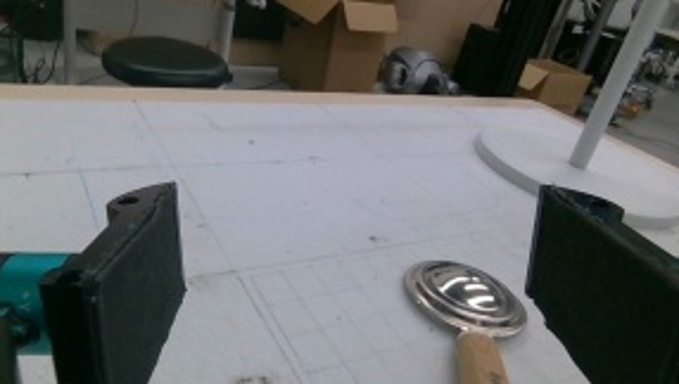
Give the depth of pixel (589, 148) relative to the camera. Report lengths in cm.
54.3 cm
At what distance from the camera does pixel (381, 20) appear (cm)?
231.3 cm
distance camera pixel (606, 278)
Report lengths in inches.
3.2 in
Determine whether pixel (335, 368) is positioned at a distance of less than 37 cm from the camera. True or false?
true
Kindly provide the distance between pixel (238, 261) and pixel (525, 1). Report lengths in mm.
1529 mm
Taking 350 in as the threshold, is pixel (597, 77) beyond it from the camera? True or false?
false
